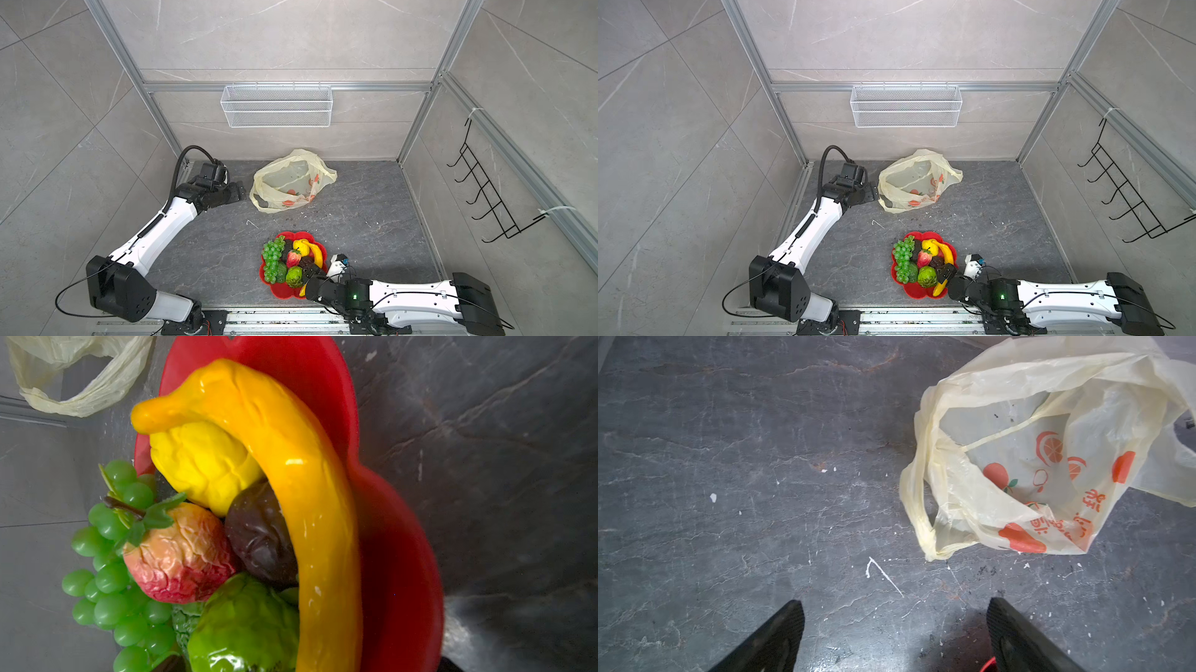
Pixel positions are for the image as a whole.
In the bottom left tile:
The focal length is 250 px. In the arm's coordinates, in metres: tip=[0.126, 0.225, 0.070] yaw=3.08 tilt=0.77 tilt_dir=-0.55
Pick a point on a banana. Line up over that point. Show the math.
Banana: at (307, 494)
Where the gripper would land: (306, 667)
Error right in the image ≈ 0.003 m
Error up in the image ≈ 0.060 m
Image right, in the arm's axes = (cos(yaw), sin(yaw)) = (cos(3.08), sin(3.08)) = (-0.998, 0.062)
Image up, in the arm's axes = (-sin(yaw), cos(yaw)) = (-0.062, -0.998)
Move = error right · image right + error up · image up = 0.003 · (-0.998, 0.062) + 0.060 · (-0.062, -0.998) = (-0.007, -0.060) m
Target = tip + move = (0.126, 0.225) + (-0.007, -0.060) = (0.119, 0.165) m
Length of the move = √((-0.007)² + (-0.060)²) = 0.060 m
Lined up to begin with (within 0.02 m)? 0.060 ≥ 0.02, so no
